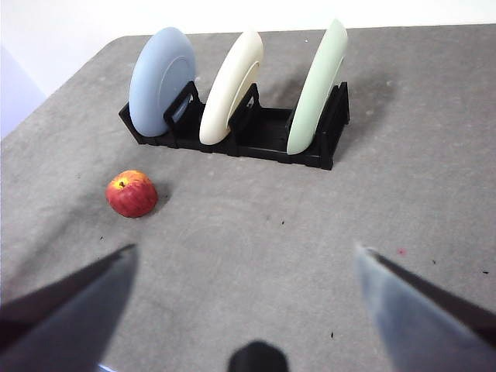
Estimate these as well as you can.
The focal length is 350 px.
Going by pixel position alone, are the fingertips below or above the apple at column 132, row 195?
below
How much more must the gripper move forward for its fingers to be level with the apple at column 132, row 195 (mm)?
380 mm
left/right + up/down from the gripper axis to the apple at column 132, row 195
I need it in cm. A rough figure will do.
left: 19 cm and down: 14 cm
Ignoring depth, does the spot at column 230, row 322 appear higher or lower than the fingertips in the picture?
lower
